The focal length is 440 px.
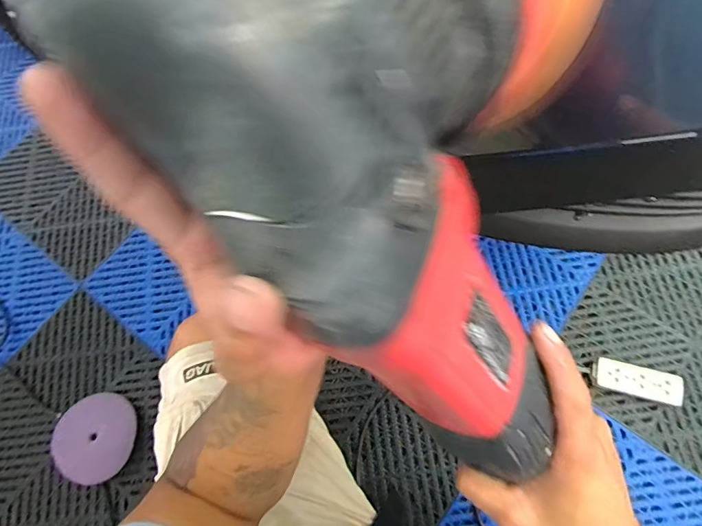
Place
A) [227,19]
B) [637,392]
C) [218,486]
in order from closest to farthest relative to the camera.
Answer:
1. [227,19]
2. [218,486]
3. [637,392]

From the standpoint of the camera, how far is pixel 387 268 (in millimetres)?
127

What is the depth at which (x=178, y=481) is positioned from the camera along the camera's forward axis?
32.6 centimetres

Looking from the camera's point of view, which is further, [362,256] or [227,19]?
[362,256]

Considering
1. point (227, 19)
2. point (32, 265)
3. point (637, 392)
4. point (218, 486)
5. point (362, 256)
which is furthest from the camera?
point (32, 265)

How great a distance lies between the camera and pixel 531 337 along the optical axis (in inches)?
8.65

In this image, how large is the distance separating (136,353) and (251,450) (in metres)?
0.66

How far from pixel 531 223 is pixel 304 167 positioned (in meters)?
0.30

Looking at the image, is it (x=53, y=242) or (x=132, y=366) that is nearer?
(x=132, y=366)

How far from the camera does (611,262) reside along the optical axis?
84.0 cm

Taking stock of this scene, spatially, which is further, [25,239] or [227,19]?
[25,239]

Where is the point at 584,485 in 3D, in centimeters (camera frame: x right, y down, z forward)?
(12.5, 11.9, 23.4)

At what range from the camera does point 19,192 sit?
1031mm

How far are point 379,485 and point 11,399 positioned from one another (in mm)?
732

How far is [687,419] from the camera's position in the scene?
0.74 metres

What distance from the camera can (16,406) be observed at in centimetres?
85.2

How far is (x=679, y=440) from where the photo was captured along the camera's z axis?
0.73 meters

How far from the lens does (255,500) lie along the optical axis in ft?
1.08

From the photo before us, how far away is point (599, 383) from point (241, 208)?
2.635ft

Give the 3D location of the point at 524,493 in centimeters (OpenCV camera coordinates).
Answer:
(10.0, 13.2, 25.1)

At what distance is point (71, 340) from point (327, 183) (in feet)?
3.16

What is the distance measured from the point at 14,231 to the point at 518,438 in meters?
1.16

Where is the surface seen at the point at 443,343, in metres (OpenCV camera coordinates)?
(0.035, 0.030, 0.164)
